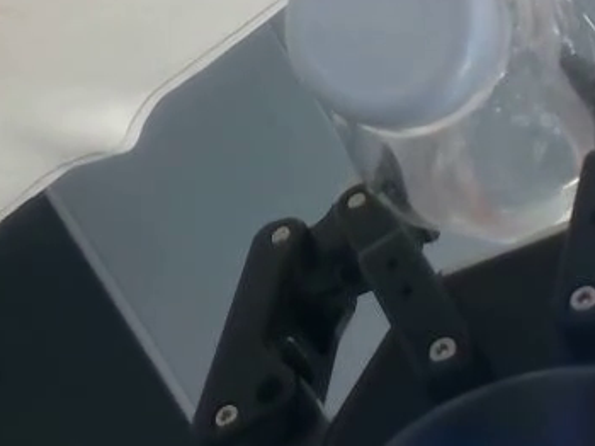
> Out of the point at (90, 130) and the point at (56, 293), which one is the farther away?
point at (56, 293)
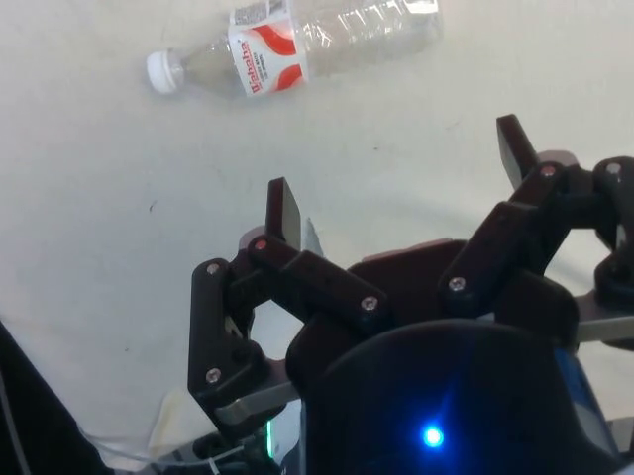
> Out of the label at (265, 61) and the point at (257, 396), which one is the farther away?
label at (265, 61)
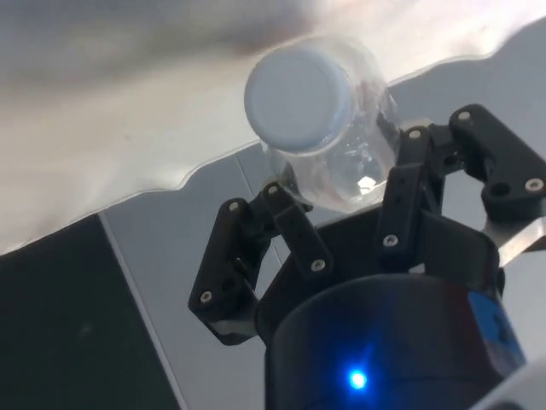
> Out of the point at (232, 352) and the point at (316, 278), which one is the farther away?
point at (232, 352)
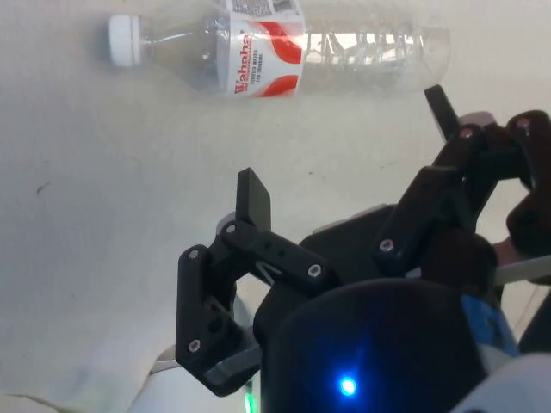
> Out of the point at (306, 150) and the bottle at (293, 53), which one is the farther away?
point at (306, 150)
